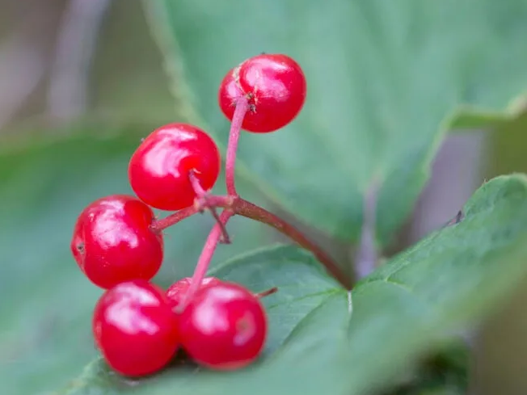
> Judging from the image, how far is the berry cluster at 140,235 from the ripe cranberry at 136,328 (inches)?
approx. 0.4 inches
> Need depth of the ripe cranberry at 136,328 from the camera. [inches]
approx. 4.8 inches
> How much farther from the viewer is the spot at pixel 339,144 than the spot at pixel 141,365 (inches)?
approx. 1.7 inches
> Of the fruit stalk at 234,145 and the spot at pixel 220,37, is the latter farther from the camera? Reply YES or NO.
YES
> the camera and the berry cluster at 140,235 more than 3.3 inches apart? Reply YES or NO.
YES
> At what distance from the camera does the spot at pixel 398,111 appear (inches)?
approx. 6.4 inches
